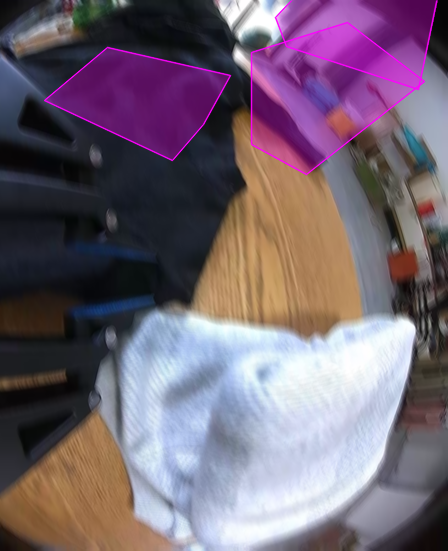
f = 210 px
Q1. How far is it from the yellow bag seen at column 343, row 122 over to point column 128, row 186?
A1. around 2.251 metres

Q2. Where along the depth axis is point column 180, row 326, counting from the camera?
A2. around 0.125 metres

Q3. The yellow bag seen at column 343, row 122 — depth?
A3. around 1.309 metres

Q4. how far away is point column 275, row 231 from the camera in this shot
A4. around 0.202 metres

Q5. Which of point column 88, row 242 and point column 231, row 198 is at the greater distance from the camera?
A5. point column 231, row 198

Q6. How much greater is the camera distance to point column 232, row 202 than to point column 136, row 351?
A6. around 0.078 metres

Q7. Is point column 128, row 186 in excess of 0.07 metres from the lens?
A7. yes

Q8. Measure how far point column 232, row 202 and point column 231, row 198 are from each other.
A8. around 0.015 metres

